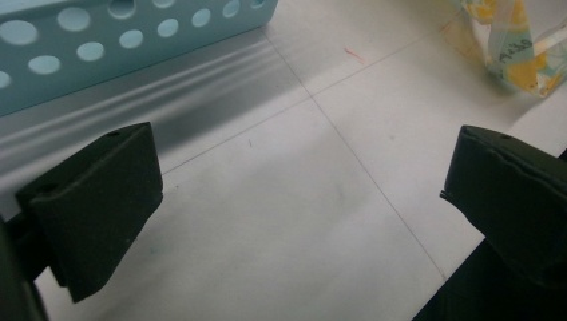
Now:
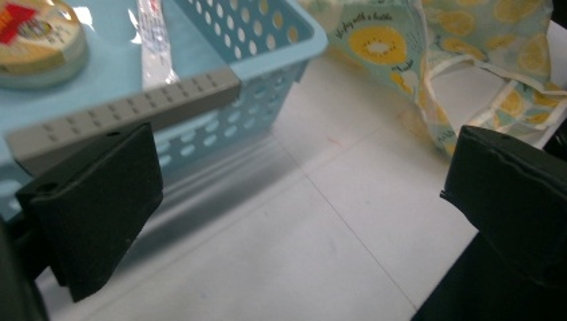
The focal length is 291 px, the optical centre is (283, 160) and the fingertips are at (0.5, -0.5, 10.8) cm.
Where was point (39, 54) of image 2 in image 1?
out of view
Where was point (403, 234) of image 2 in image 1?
[435, 182]
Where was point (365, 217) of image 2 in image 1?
[388, 157]
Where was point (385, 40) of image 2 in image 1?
out of view
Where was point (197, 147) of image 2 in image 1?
[147, 36]
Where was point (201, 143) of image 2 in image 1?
[154, 30]
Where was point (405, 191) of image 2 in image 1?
[444, 127]
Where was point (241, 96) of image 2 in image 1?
out of view
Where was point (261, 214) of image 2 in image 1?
[244, 143]
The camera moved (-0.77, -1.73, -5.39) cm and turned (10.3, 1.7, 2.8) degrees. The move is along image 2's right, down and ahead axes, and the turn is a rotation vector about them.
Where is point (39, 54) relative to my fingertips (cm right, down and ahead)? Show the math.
In image 1: out of view, so can't triangulate
Depth by eye ~ 17.5 cm
Right of the camera = (x - centre x) * depth / focal length = (39 - 283) * 17.5 / 291 = -14.7 cm
Down from the camera = (y - centre y) * depth / focal length = (54 - 160) * 17.5 / 291 = -6.4 cm
From the fingertips = (right, down, depth) - fingertips = (-14.7, -6.4, 17.5) - (0.5, -0.5, 10.8) = (-15.2, -5.9, 6.7) cm
Between the fingers? no
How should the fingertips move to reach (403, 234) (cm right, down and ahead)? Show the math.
In image 1: (435, 182)
Lens distortion: small
Without the rotation = (435, 182) rotated by (-10.3, -1.7, -2.8) degrees = (430, 228)
Disparity in x = 430 - 403 = 27 px
Pixels from centre = 430 - 283 = 147 px
Depth = (focal length * move right - pixels from centre * move ahead) / disparity = (291 * (-0.77) - 147 * (-5.39)) / 27 = (-224.07 - (-792.33)) / 27 = 568.26 / 27 = 21.0 cm
Right of the camera = (x - centre x) * depth / focal length = (403 - 283) * 21.0 / 291 = 8.7 cm
Down from the camera = (y - centre y) * depth / focal length = (234 - 160) * 21.0 / 291 = 5.3 cm
From the fingertips = (right, down, depth) - fingertips = (8.7, 5.3, 21.0) - (0.5, -0.5, 10.8) = (8.2, 5.8, 10.2) cm
Between the fingers? no
